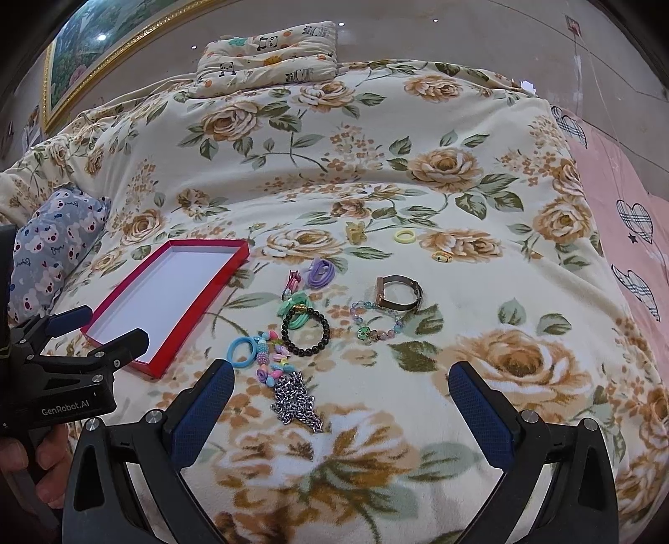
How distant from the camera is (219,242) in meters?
0.451

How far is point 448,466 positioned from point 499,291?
24.7 cm

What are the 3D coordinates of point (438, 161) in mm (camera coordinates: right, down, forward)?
(245, -311, 550)

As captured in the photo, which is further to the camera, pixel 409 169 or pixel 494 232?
pixel 409 169

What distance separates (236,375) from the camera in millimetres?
236

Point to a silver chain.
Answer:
(298, 402)

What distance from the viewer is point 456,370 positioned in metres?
0.100

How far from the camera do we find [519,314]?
10.49 inches

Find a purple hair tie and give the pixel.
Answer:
[319,272]

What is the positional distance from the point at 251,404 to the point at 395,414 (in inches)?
5.08

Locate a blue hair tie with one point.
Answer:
[241, 352]

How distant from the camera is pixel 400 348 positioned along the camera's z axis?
0.255 m

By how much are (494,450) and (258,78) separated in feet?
2.741

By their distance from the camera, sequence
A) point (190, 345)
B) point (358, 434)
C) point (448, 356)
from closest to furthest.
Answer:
point (358, 434)
point (448, 356)
point (190, 345)

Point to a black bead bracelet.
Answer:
(306,330)

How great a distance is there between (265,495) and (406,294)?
271 mm

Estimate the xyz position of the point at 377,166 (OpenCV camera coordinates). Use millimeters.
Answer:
(92, -296, 581)

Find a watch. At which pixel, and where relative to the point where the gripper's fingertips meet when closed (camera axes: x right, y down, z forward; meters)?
(399, 293), offset (0.075, -0.029, 0.195)

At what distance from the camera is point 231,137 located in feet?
1.823

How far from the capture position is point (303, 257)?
409mm

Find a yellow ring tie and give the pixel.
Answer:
(404, 236)

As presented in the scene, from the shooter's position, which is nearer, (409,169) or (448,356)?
(448,356)

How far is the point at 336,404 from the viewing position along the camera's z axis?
0.207 meters
